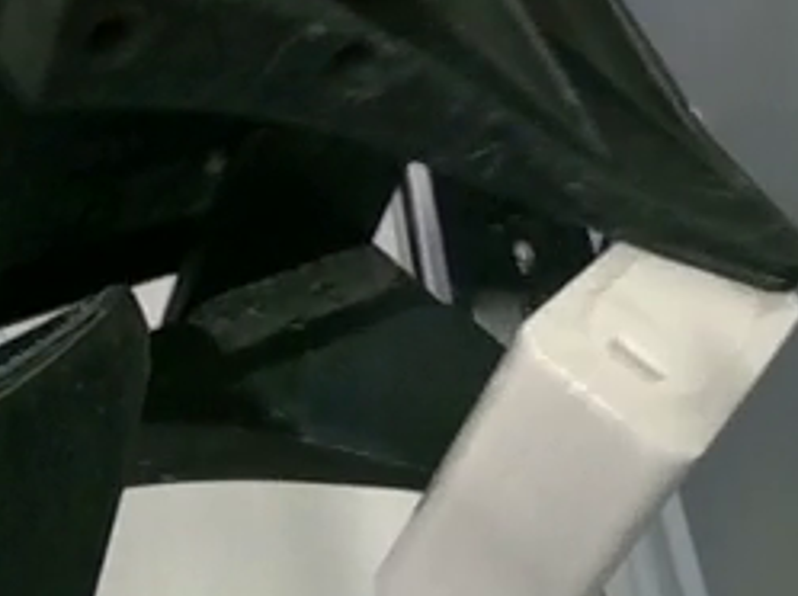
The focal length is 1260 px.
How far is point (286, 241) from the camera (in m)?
0.238
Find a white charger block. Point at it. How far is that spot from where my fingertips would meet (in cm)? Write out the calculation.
Where the fingertips would meet: at (480, 334), depth ≈ 14.9 cm
White charger block: at (623, 376), depth ≈ 16.5 cm
Ahead = object depth - fingertip depth = 16.5 - 14.9 = 1.6 cm
Right of the fingertips ≈ 1.8 cm
Down from the fingertips ≈ 0.7 cm
Total distance = √(ahead² + right² + down²) = √(1.6² + 1.8² + 0.7²) = 2.5 cm
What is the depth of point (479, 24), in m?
0.205
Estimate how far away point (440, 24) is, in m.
0.205
